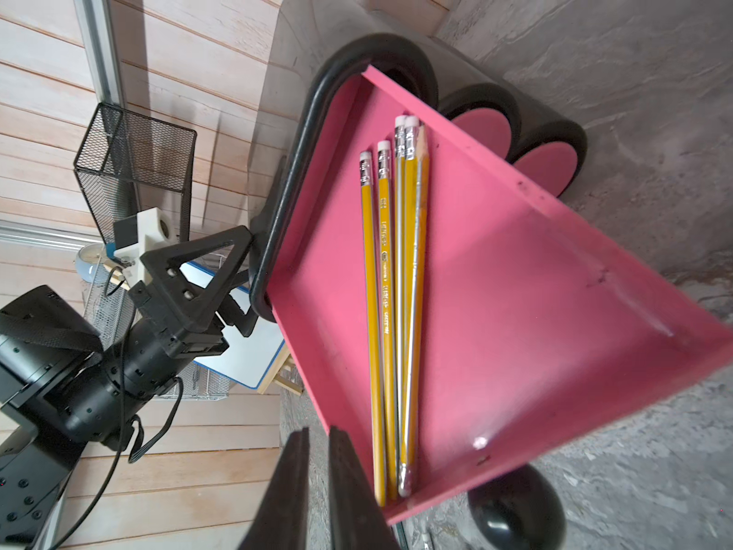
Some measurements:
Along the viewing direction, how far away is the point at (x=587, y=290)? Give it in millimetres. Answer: 109 mm
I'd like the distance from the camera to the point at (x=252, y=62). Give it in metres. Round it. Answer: 0.41 m
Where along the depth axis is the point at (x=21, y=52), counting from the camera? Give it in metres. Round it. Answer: 0.34 m
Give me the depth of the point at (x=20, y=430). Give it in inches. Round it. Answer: 8 in
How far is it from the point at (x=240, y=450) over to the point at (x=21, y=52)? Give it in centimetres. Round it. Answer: 77 cm
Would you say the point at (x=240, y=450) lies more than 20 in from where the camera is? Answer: Yes
